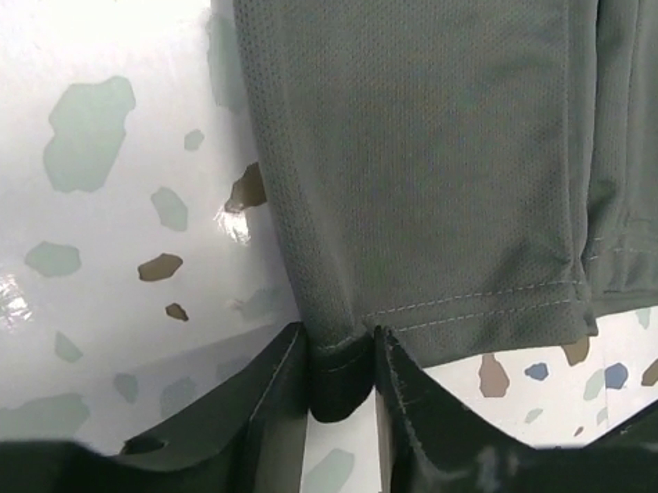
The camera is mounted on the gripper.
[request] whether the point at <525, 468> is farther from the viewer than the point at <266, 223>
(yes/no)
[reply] no
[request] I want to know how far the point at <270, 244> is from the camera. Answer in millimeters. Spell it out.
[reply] one hundred forty-four millimetres
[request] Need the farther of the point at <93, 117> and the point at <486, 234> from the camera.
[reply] the point at <486, 234>
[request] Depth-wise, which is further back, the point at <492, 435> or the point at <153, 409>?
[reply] the point at <153, 409>
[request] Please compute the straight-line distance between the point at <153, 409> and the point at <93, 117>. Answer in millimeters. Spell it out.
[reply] seventy-three millimetres
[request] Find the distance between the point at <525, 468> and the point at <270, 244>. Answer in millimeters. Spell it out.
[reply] one hundred seventeen millimetres
